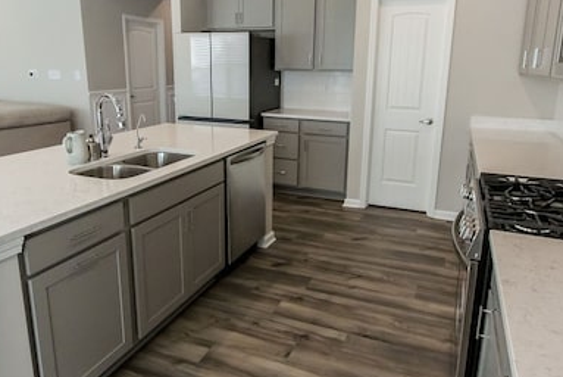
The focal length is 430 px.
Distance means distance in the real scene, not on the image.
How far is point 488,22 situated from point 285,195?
2572 millimetres

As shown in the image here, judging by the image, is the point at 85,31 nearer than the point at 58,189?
No

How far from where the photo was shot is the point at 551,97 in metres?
3.54

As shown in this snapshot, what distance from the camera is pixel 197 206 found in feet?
8.18

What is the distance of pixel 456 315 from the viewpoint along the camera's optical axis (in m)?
2.53

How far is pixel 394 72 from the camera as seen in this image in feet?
13.2

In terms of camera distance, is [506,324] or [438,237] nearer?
[506,324]

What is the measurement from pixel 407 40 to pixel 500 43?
76 cm

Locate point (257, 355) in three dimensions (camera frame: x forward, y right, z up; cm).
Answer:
(226, -12, -85)

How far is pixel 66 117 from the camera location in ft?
18.0

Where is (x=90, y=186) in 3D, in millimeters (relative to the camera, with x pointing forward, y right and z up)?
(1885, -854, 13)

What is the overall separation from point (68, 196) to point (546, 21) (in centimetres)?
274

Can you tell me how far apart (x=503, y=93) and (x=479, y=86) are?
194 mm

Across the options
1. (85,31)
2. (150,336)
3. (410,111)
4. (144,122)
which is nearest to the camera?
(150,336)

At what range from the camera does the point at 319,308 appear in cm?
270

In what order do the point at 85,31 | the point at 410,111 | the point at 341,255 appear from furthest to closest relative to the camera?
the point at 85,31, the point at 410,111, the point at 341,255

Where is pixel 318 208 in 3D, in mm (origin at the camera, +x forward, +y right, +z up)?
(4419, 369, -192)

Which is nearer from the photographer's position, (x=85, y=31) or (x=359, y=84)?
(x=359, y=84)

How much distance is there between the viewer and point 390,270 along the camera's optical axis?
10.4 ft

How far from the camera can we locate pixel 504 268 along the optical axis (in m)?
1.18

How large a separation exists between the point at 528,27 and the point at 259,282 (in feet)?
8.83

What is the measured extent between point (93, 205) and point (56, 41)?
4.86m

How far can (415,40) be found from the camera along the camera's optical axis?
154 inches
